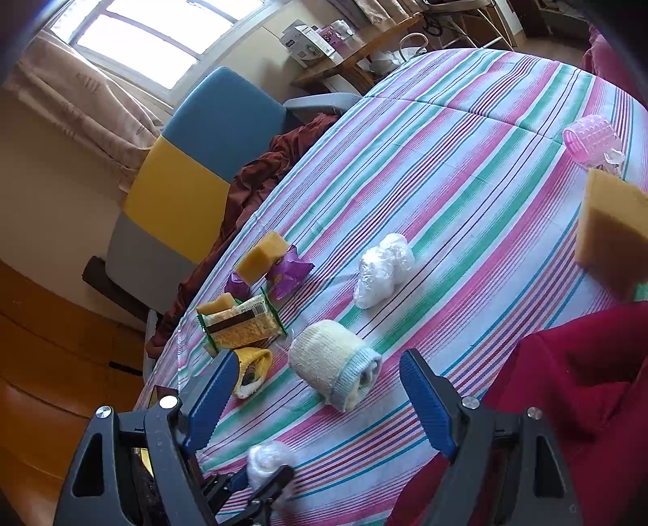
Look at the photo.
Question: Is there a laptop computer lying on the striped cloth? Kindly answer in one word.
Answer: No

Question: Which lies at a shorter distance from the camera: the rust-brown blanket near (259,178) or the yellow rolled sock near (253,370)? Tell me briefly.
Answer: It's the yellow rolled sock.

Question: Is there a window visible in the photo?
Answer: Yes, there is.

Question: How far into the scene is point (404,413), counting from the camera, in centimeters? Tell me briefly.
Answer: It's about 15.7 cm away.

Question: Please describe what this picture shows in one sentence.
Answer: A gripper with two blue-padded jaws is positioned over a striped cloth on which various small items are scattered, in a room with a window and a multicoloured chair.

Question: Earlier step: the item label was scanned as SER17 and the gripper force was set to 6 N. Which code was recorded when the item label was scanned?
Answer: The item label was scanned as SER17.

